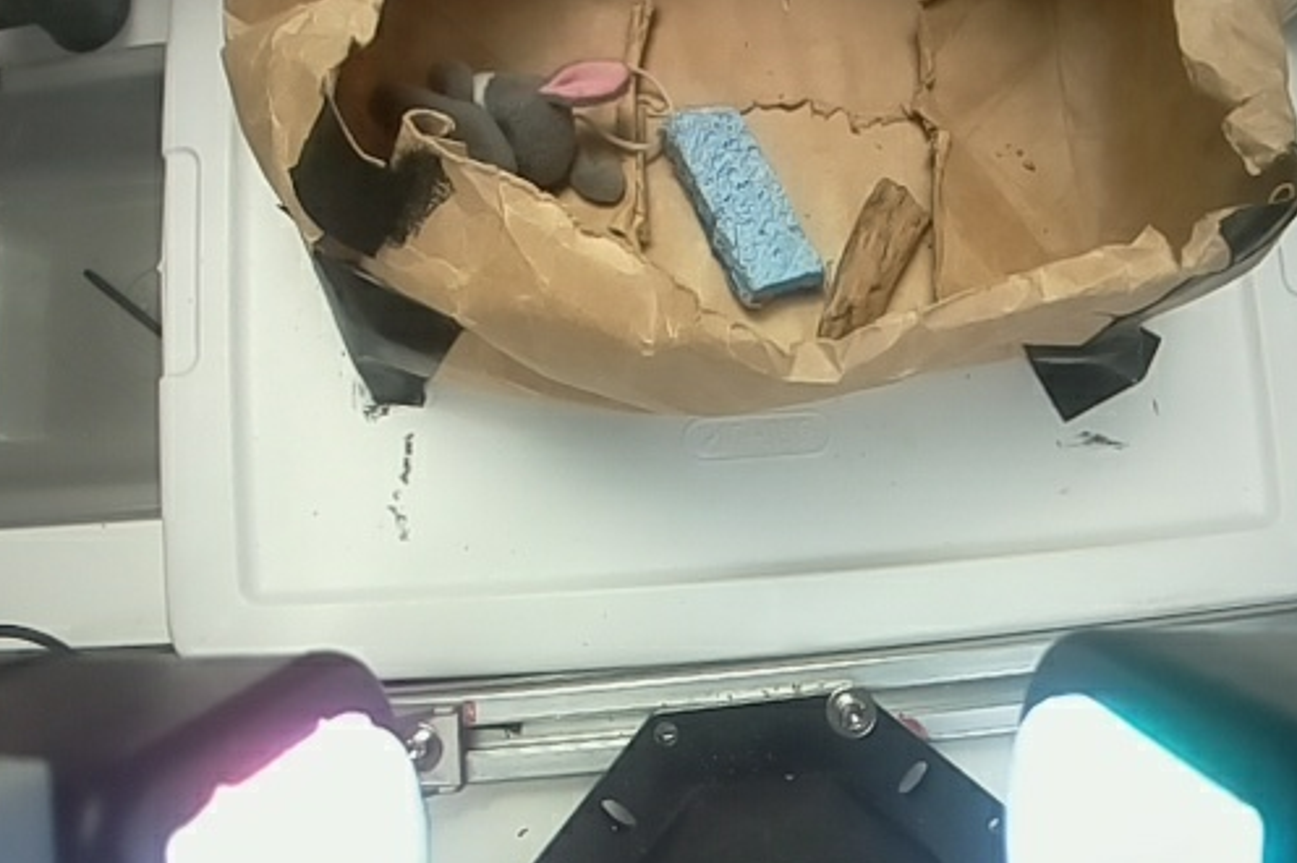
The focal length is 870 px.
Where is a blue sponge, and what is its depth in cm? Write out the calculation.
Position in the image: (757, 236)
Opposite edges: (697, 111), (785, 293)
Size in the image = √((785 - 697)² + (293 - 111)²) = 202 px
Physical size ≈ 6.6 cm
Distance = focal length × physical size / size in the image = 870 × 6.6 / 202 = 28.4 cm
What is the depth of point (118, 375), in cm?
39.8
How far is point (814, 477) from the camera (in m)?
0.291
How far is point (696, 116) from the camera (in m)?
0.281
